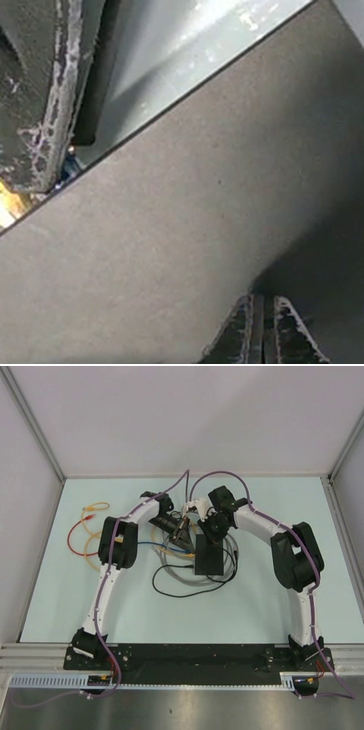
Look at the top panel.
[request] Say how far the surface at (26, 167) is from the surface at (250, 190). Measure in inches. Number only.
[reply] 1.9
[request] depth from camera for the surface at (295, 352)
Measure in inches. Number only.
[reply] 4.2
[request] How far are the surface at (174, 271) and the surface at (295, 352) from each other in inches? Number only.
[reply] 2.2
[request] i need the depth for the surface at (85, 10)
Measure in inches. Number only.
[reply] 5.2
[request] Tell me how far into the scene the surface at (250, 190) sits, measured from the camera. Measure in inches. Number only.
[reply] 5.9
